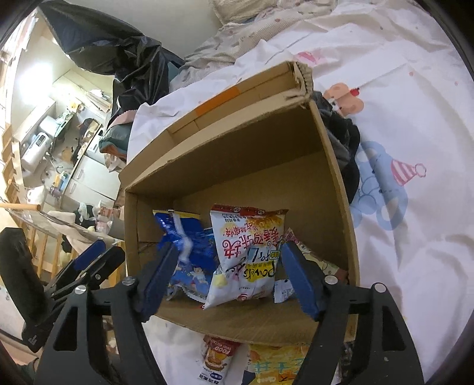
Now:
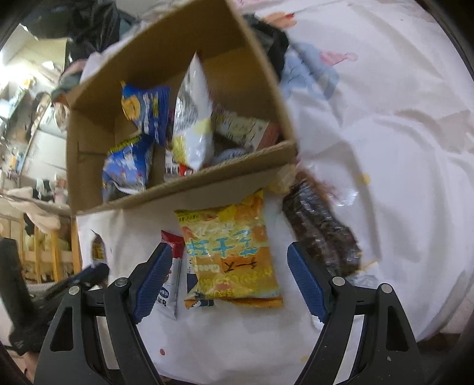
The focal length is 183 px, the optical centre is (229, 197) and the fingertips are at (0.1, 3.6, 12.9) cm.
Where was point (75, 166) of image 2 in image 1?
[136, 257]
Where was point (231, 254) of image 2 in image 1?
[286, 372]
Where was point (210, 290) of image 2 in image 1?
out of view
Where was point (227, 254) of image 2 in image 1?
[284, 371]
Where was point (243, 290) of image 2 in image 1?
out of view
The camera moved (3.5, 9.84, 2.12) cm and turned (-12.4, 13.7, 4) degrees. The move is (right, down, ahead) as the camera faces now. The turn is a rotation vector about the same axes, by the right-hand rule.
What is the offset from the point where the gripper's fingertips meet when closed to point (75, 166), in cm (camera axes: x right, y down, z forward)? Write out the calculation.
Match in image 1: (136, 257)
Lens distortion: too large to triangulate
Depth: about 19.8 cm
Right of the camera: about -22.9 cm
Down from the camera: about -4.6 cm
From the fingertips = (right, down, depth) - fingertips = (-22.9, -4.6, 19.8) - (0.1, 3.6, 12.9) = (-23.0, -8.2, 6.9) cm
Would the fingertips close on that exact spot? no
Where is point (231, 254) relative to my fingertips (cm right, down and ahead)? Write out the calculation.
Match in image 1: (286, 372)
Lens distortion: too large to triangulate
Depth: about 13.5 cm
Right of the camera: about 0.1 cm
Down from the camera: about 4.4 cm
From the fingertips = (right, down, depth) - fingertips = (0.1, 4.4, 13.5) - (0.1, 3.6, 12.9) = (0.0, 0.8, 0.6) cm
Would the fingertips close on that exact spot? yes
